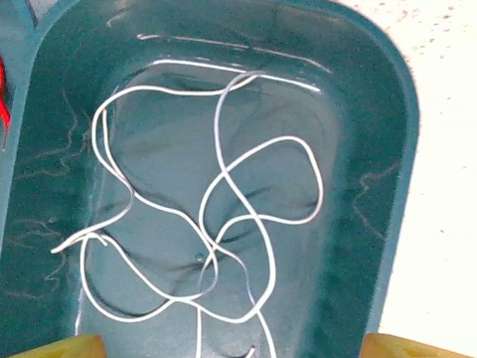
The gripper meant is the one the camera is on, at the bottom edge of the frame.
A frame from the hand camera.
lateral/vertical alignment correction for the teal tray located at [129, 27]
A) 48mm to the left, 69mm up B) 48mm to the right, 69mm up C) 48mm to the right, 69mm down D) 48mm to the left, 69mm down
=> A
